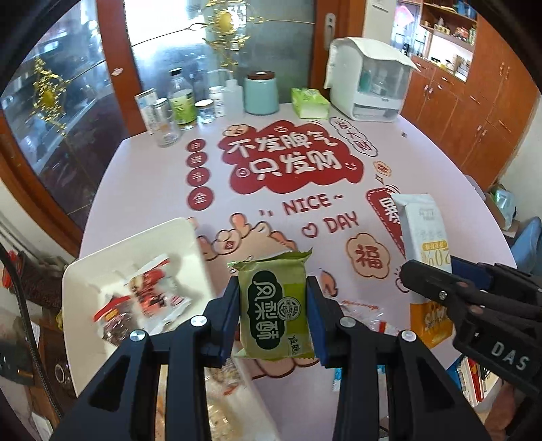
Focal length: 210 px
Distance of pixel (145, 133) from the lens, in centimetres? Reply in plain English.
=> Measured from the camera, pixel (145, 133) is 56.4 centimetres away.
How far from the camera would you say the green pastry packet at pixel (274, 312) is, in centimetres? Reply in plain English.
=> The camera sees the green pastry packet at pixel (274, 312) at a depth of 10.6 centimetres.
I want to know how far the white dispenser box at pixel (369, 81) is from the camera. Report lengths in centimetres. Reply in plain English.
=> Seen from the camera, the white dispenser box at pixel (369, 81) lies at a depth of 48.4 centimetres.
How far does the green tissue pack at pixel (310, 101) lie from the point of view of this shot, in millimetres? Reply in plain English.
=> The z-distance from the camera to the green tissue pack at pixel (310, 101) is 540 millimetres.
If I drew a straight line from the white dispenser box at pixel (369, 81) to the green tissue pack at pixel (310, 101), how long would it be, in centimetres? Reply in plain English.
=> A string stretched from the white dispenser box at pixel (369, 81) to the green tissue pack at pixel (310, 101) would measure 22.1 centimetres.
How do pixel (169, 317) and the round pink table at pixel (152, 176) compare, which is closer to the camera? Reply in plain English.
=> Measured from the camera, the closer of pixel (169, 317) and the round pink table at pixel (152, 176) is pixel (169, 317).
